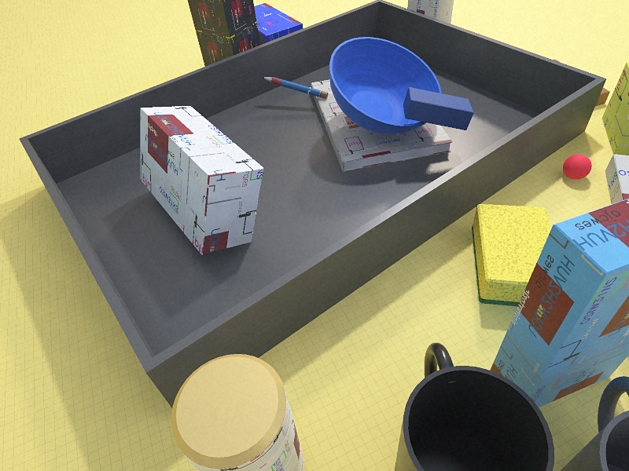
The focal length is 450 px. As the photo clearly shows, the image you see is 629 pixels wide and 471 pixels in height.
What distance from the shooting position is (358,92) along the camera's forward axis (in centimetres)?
62.5

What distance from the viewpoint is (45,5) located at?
3.659 feet

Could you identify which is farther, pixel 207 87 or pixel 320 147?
pixel 207 87

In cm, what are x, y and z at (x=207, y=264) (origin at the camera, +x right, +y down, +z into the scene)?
(-11.5, 3.2, 48.8)

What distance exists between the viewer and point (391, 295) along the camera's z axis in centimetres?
44.7

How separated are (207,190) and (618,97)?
20.59 inches

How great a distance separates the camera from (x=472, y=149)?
1.940ft

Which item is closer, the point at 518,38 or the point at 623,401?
the point at 623,401

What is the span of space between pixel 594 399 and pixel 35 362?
0.489 m

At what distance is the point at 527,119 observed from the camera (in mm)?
628

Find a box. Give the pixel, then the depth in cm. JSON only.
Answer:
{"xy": [437, 108], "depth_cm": 52.9}

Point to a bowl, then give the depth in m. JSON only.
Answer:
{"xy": [377, 83], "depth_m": 0.637}

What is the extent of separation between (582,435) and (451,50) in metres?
0.567

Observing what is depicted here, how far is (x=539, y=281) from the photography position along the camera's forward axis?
27.9 centimetres

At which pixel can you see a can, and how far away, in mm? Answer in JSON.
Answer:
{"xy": [236, 418], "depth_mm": 251}

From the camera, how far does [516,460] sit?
301 millimetres

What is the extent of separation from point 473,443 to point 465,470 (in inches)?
0.83

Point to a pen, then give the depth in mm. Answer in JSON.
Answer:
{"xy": [297, 87], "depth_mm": 674}

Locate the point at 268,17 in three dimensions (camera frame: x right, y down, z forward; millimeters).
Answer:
(-76, -363, 755)

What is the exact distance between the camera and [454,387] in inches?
11.85

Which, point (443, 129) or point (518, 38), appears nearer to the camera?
point (443, 129)
